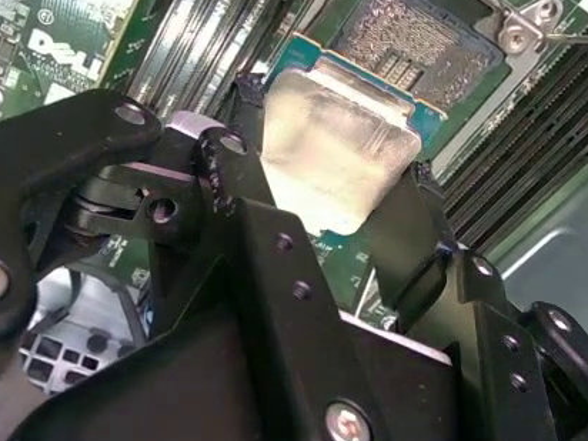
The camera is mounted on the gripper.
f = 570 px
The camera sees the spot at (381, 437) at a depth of 6.5 centimetres.
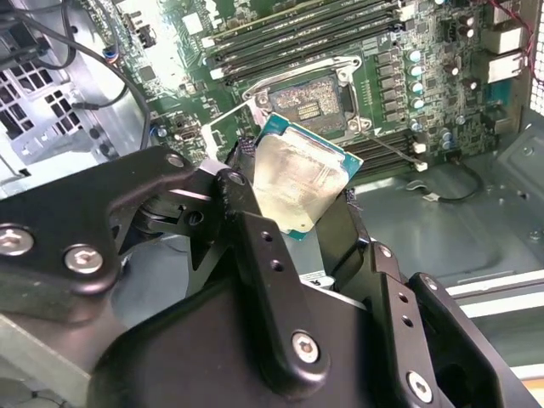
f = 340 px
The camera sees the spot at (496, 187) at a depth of 27.6 centimetres.
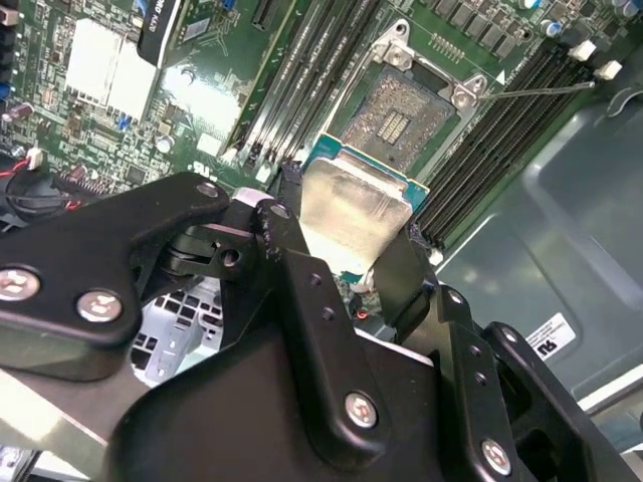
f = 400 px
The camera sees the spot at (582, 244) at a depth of 20.1 centimetres.
